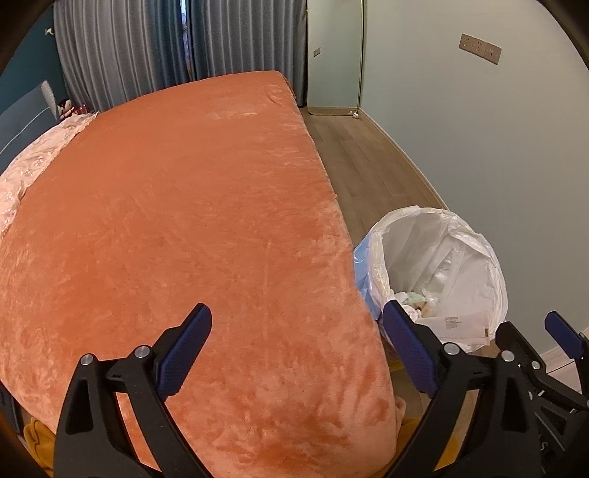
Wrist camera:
How far into the scene is pixel 310,328, counting from the camera? about 26 cm
How far does pixel 310,328 sit from pixel 190,302? about 16 cm
What's the spatial distance between pixel 129,340 and pixel 409,198? about 132 cm
distance camera pixel 281,220 about 36 cm
Estimate how far pixel 281,220 lies from pixel 122,295 in the physical scene. about 29 cm
For this image, determine the depth of pixel 129,340. about 23 cm
what is the distance from camera to pixel 409,198 minus the distance to pixel 190,302 about 88 cm
Tell me if pixel 122,295 is farther away than pixel 229,401. (Y/N) Y
